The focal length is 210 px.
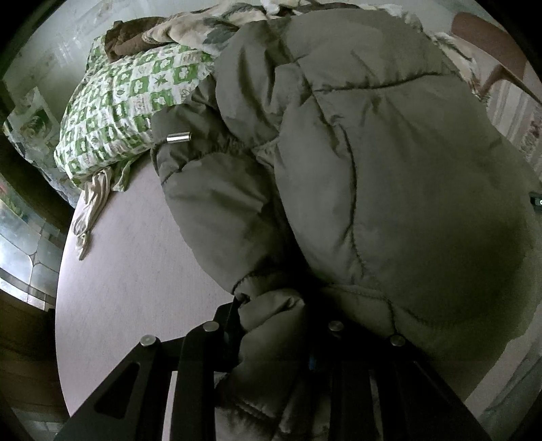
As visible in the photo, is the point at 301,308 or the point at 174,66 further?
the point at 174,66

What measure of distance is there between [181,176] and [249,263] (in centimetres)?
7.6

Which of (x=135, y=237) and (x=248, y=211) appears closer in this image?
(x=248, y=211)

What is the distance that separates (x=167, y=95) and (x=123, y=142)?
5.52 inches

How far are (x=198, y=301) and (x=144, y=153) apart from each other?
39.9 centimetres

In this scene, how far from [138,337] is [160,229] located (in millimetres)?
187

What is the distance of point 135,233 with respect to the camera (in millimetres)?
331

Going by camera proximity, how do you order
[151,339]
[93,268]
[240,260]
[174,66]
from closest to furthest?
[151,339] < [240,260] < [174,66] < [93,268]

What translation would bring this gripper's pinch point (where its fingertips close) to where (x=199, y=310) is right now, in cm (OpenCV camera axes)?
(-9.4, 6.9, 12.5)

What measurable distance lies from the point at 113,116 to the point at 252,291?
428 mm

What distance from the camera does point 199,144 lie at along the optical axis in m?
0.131

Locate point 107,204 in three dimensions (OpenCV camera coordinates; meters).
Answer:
(-0.383, -0.068, 0.376)

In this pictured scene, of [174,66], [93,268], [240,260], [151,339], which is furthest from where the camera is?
[93,268]

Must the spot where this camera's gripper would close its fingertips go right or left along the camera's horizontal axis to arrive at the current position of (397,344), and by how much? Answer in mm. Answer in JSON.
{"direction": "right", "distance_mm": 48}

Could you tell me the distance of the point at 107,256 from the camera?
0.315 m

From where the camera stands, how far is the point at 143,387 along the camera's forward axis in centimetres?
4.3

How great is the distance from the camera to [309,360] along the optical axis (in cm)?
7.2

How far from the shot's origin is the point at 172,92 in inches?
10.53

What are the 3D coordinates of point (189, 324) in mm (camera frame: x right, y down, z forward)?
(-109, 122, 246)

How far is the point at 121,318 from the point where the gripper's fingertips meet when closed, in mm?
291

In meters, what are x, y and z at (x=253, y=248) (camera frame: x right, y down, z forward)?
(-0.008, 0.008, 0.106)

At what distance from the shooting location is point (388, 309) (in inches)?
2.98

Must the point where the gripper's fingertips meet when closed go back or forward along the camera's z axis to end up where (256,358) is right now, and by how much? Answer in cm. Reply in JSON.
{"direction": "back", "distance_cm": 6.1}

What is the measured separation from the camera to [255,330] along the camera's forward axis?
0.080 metres

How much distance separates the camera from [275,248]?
0.358ft

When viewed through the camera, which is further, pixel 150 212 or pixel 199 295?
pixel 150 212

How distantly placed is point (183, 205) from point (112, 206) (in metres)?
0.390
